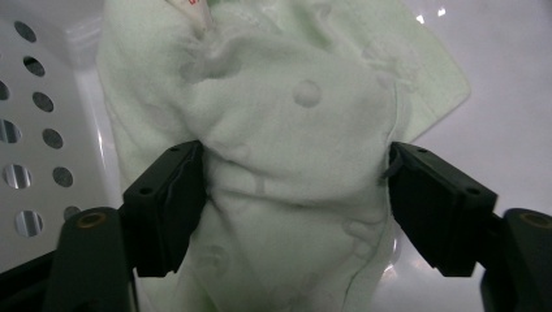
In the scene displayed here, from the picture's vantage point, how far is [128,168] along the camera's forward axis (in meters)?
0.10

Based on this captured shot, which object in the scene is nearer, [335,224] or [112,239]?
[112,239]

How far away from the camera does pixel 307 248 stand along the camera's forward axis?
3.66 inches

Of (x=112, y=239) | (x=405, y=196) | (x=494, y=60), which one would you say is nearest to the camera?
(x=112, y=239)

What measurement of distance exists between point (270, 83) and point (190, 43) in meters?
0.03

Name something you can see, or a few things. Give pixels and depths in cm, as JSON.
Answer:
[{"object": "basket wall", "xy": [39, 130], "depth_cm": 9.9}, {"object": "cloth", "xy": [300, 98], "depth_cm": 9.2}]

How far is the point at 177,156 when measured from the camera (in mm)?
84

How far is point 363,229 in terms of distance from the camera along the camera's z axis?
9.5 centimetres

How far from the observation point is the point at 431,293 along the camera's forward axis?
106 mm

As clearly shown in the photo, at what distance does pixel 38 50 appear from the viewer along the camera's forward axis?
11.2 cm

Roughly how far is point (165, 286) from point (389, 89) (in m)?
0.10

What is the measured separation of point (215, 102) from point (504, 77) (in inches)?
4.34

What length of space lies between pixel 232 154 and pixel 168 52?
0.04 m

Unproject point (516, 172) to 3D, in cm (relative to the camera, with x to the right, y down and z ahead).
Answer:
(9.1, 0.6, 10.6)

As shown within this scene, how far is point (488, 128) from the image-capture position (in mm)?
108

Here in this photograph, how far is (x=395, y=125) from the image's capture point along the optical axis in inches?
3.79

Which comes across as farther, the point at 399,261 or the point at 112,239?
the point at 399,261

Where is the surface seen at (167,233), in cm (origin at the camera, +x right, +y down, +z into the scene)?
(-2.6, 1.9, 6.8)
